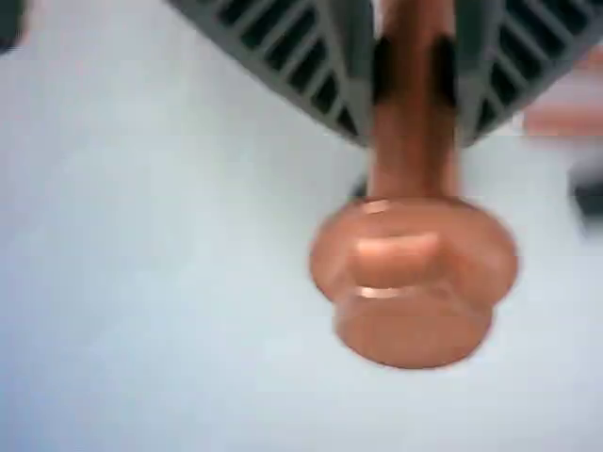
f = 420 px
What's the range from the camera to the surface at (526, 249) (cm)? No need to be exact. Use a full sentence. Relative to the camera, the surface at (526, 249) sits at a depth of 34 cm.
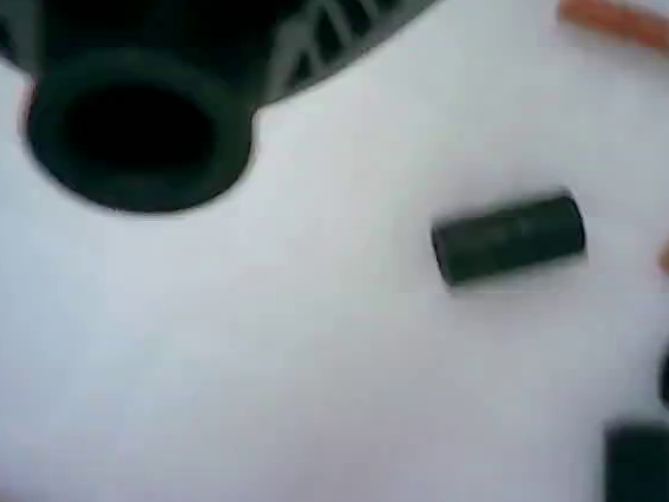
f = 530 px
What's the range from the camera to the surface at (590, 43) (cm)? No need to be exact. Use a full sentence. Relative to the camera, the surface at (590, 43) sits at a depth of 32 cm.
